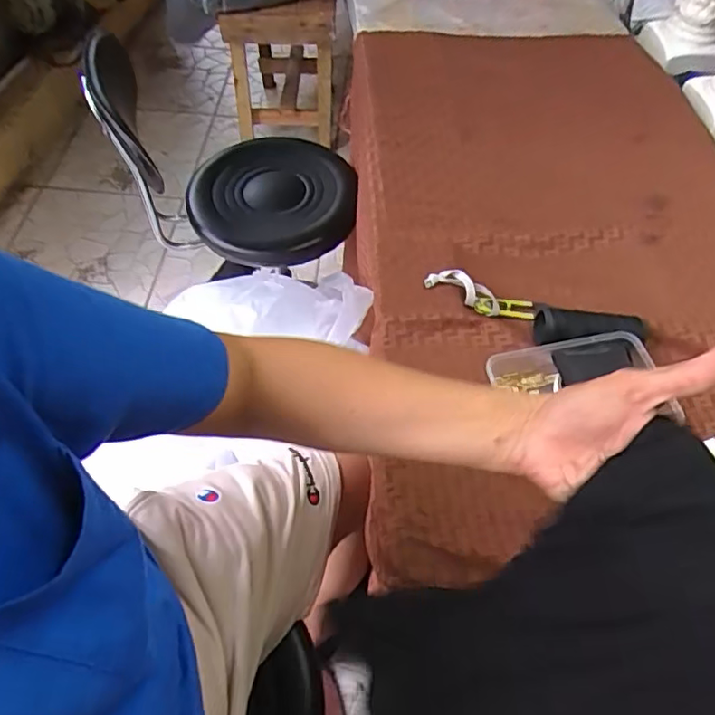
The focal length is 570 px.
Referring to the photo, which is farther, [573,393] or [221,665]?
[221,665]

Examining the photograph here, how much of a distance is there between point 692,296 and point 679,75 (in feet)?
1.967

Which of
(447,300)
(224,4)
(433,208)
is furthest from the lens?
(224,4)

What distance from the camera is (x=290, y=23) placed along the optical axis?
4.759 ft

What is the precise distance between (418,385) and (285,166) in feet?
2.675

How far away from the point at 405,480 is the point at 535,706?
236mm

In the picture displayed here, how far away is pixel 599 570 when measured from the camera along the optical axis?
0.347 meters

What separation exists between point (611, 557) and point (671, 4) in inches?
46.53

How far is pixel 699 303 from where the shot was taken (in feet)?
2.193

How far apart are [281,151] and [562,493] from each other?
0.936 m

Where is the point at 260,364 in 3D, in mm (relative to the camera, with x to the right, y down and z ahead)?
(-71, 5, 420)

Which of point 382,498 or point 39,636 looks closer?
point 39,636

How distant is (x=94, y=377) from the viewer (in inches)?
12.44

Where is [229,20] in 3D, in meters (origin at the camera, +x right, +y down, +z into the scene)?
(-0.326, -0.859, 1.457)

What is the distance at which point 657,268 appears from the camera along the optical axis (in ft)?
2.296

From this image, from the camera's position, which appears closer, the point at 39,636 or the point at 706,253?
the point at 39,636

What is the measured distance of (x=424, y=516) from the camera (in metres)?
0.531

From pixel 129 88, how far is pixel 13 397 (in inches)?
34.64

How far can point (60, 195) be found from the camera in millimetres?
1726

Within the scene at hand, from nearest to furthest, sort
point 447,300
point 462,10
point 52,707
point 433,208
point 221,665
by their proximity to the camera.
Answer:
point 52,707 < point 221,665 < point 447,300 < point 433,208 < point 462,10

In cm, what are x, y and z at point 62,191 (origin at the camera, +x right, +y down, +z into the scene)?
(-88.9, -50.1, 172.5)

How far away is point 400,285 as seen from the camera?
66.8cm

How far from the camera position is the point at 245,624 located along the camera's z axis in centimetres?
54.0
